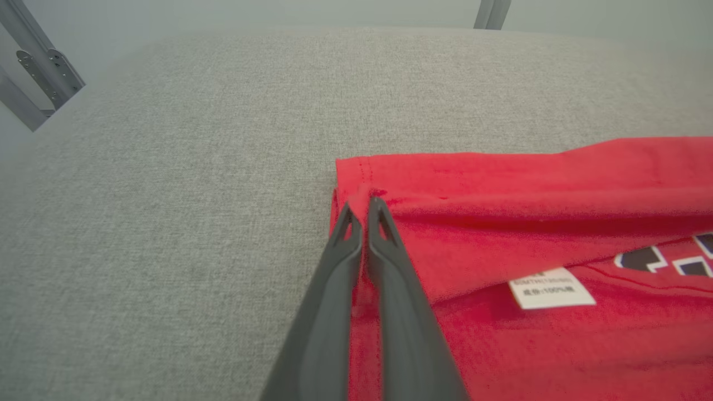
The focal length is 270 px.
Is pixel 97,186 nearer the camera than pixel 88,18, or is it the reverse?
Pixel 97,186.
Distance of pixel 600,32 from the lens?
63 cm.
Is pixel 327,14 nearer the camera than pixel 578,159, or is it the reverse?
Pixel 578,159.
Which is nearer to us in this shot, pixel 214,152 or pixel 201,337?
Pixel 201,337.
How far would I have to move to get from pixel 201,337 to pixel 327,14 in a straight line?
65 cm.
